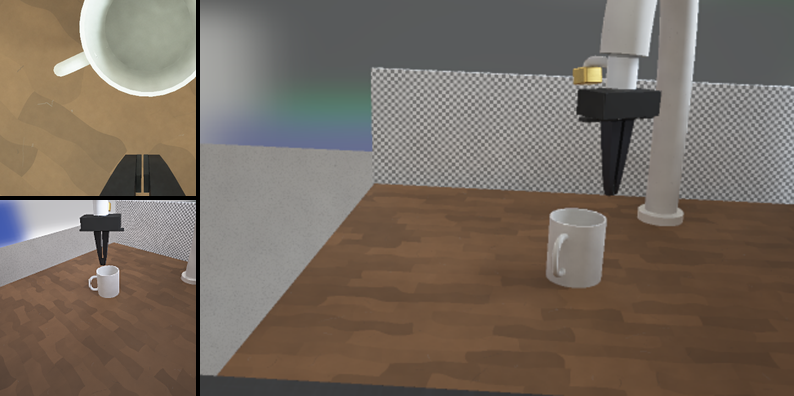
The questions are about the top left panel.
Question: pointing at the mug: required horizontal and vertical move
A: right by 0 cm; down by 5 cm B: right by 0 cm; up by 5 cm
Answer: B: right by 0 cm; up by 5 cm

Question: Distance from the jaw tips to the mug along the approach axis?
A: 7 cm B: 15 cm C: 66 cm D: 31 cm
Answer: B: 15 cm

